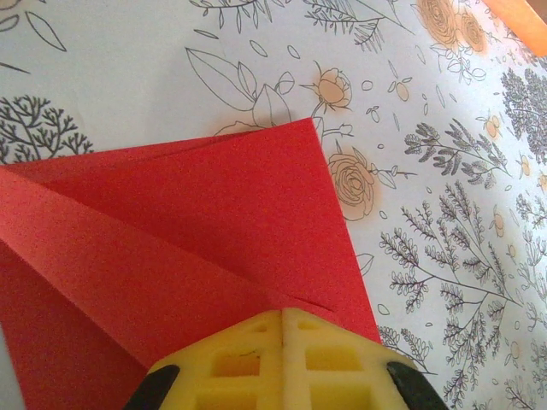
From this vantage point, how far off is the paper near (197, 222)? 0.088 metres
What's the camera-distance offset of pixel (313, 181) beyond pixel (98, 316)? 0.037 metres
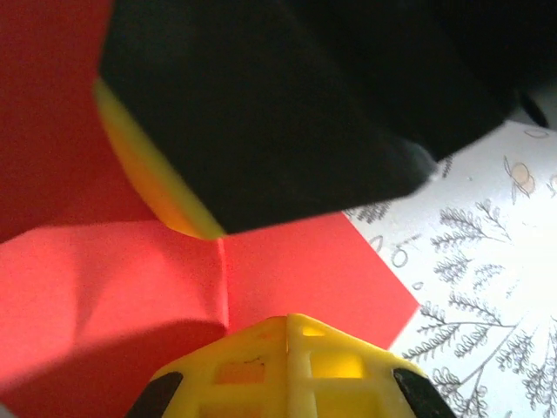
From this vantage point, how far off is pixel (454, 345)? 0.120 metres
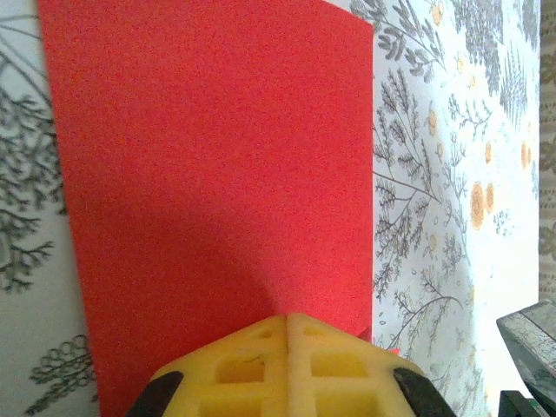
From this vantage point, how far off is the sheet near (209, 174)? 0.077 metres
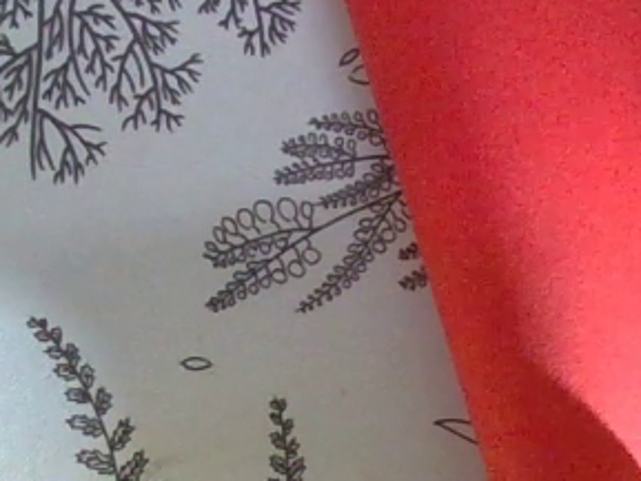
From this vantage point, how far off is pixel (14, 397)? 0.097 metres
